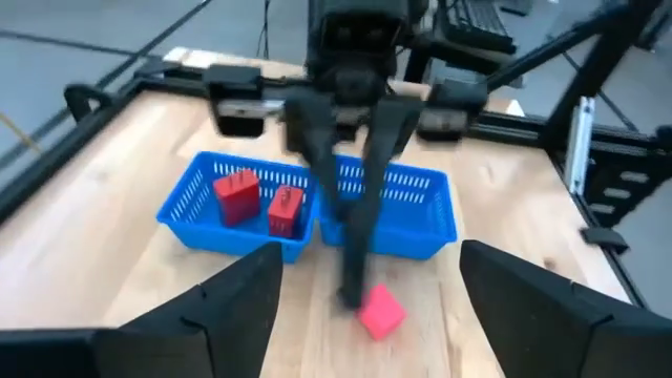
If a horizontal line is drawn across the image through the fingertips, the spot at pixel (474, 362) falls below it.
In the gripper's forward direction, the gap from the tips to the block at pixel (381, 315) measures 16.2 cm.
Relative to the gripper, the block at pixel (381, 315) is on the right.
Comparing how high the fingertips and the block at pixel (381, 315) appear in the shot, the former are higher.
